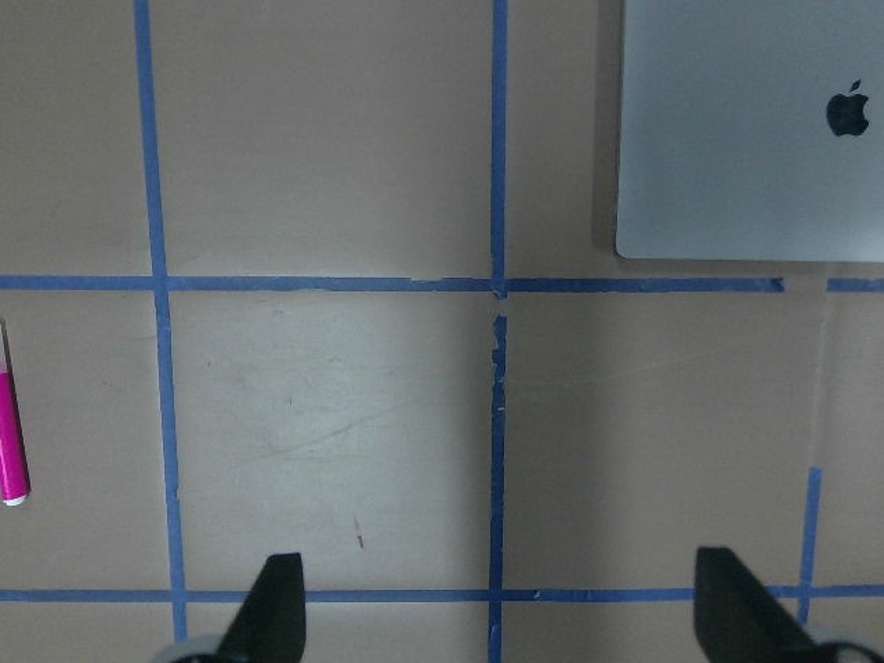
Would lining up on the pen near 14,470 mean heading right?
no
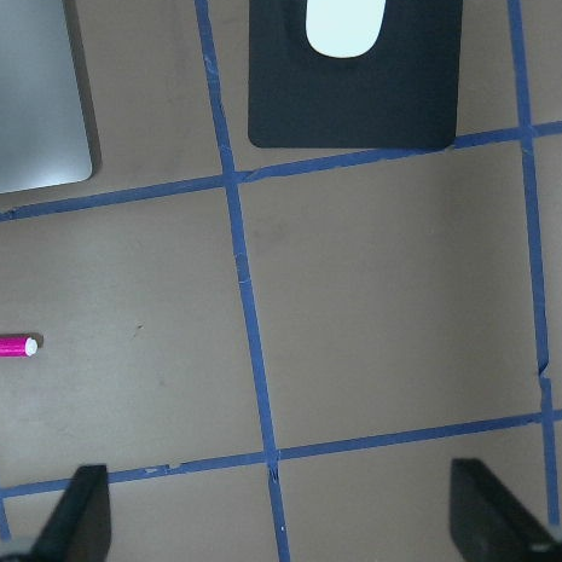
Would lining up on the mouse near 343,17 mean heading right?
yes
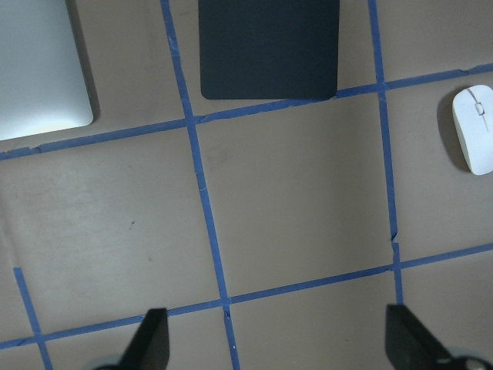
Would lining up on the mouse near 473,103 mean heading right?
yes
